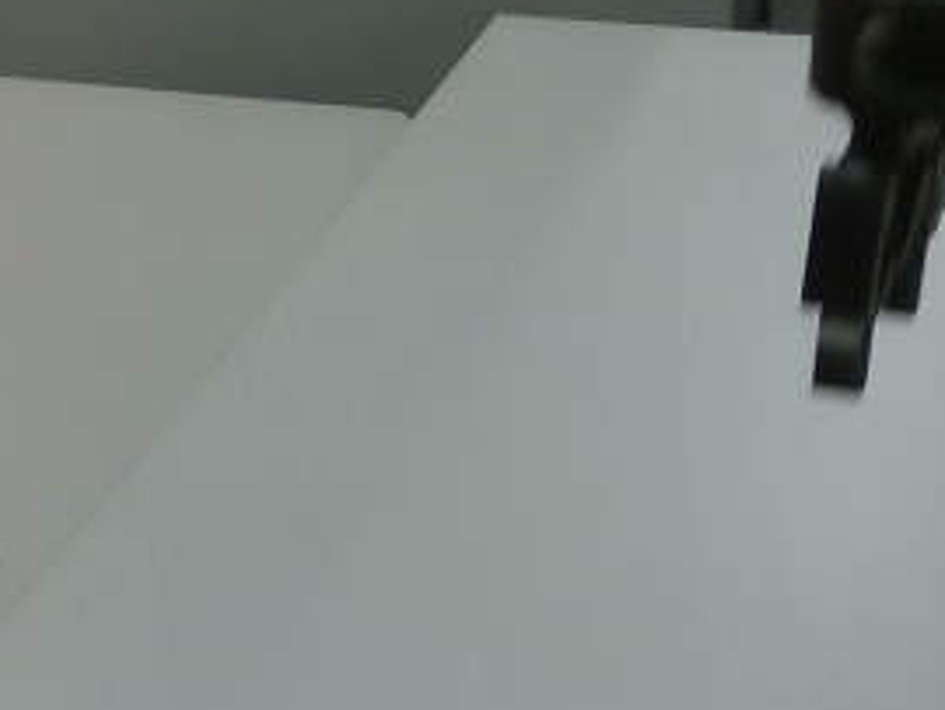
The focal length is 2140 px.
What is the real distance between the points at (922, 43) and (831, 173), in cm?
5.9
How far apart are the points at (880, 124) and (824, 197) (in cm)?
3.9
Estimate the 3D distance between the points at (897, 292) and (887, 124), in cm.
13.1
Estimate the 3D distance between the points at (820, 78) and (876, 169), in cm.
4.5
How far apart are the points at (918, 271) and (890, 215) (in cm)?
9.1
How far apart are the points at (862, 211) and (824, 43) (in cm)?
7.3
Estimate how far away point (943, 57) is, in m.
0.820
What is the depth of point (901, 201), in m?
0.862
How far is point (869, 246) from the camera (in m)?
0.828
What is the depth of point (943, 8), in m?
0.818
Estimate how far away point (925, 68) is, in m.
0.823
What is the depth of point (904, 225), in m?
0.857
